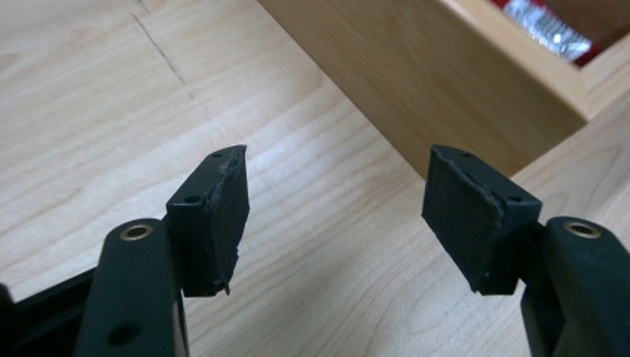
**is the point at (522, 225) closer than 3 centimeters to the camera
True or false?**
False

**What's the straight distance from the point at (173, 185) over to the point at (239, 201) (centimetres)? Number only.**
6.7

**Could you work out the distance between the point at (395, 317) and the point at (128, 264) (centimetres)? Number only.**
10.2

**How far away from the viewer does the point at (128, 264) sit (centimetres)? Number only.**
6.0

